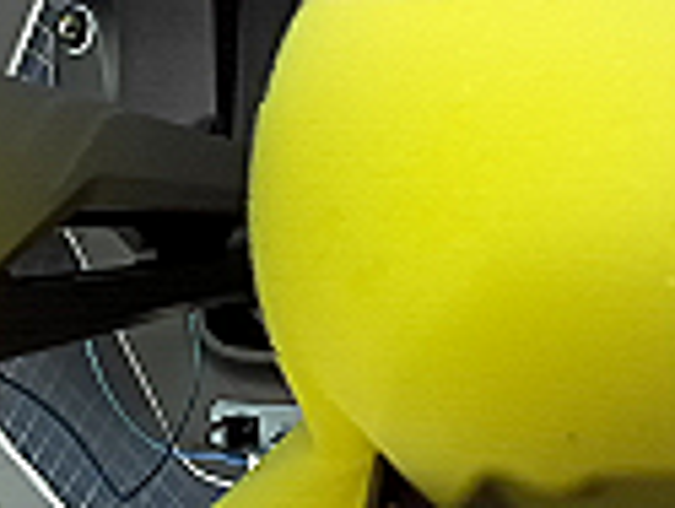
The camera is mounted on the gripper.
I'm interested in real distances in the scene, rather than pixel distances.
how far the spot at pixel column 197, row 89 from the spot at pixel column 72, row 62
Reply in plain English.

Roughly 167 mm.

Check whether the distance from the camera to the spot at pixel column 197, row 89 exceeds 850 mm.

No.

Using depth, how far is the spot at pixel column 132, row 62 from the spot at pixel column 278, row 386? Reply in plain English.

My estimate is 370 mm.

